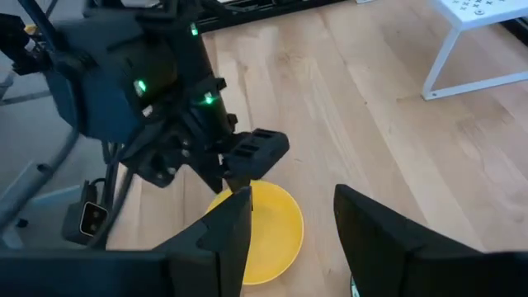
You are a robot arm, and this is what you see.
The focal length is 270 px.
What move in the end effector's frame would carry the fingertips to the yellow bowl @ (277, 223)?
right 4 mm, down 143 mm and forward 178 mm
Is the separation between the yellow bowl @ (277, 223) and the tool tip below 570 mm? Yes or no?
yes
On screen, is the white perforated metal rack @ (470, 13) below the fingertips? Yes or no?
no
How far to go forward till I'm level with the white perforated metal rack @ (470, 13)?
around 260 mm
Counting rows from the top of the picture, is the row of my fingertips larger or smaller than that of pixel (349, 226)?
smaller
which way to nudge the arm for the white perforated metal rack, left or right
right
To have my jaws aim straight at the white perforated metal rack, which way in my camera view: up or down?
up
